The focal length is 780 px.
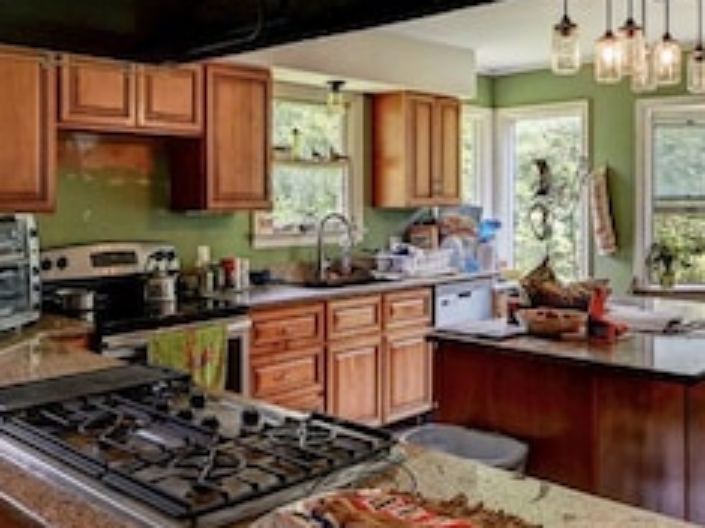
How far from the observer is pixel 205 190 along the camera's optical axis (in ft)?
13.3

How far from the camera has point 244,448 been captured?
1.48 metres

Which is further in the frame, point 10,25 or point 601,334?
point 601,334

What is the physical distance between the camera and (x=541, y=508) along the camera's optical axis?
4.35ft

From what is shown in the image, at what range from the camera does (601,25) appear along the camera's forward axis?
180 inches

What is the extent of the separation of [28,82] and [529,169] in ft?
14.1

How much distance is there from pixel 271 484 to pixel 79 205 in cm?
291

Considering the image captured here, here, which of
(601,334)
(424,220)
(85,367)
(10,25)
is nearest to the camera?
(10,25)

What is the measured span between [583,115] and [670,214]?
3.20 feet

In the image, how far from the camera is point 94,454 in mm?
1435

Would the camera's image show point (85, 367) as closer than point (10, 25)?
No

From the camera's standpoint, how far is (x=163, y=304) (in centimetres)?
372

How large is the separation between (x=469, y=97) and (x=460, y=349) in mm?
3144

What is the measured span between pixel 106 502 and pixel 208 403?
541 mm

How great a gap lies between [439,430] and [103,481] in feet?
4.75

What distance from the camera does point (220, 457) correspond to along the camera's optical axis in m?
1.43

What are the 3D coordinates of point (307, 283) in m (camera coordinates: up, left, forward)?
(-0.10, 0.29, 4.83)

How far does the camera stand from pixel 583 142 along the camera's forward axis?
5.96 meters

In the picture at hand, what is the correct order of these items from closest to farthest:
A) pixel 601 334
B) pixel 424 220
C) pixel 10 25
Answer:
pixel 10 25, pixel 601 334, pixel 424 220

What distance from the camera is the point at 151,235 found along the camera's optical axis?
13.8 feet

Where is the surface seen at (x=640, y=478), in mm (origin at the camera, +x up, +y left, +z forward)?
(-678, -926, 2646)

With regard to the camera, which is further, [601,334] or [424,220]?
[424,220]

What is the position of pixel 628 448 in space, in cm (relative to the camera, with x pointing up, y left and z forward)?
(-58, -88, 262)
